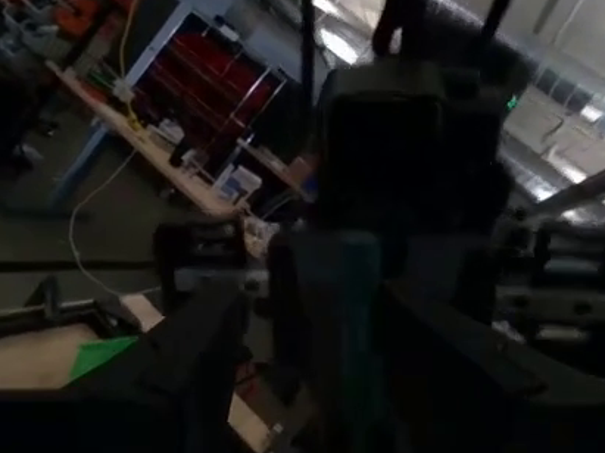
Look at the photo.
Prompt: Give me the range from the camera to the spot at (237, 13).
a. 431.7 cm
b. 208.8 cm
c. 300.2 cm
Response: a

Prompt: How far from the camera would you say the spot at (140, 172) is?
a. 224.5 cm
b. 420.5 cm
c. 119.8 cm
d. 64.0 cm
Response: b

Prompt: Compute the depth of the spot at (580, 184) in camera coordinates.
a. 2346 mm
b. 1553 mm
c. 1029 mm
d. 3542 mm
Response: d

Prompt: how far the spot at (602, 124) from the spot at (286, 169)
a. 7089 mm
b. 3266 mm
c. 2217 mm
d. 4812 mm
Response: c

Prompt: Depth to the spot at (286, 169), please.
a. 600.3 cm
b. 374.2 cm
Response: b

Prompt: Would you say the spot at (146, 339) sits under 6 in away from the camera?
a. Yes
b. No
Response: a

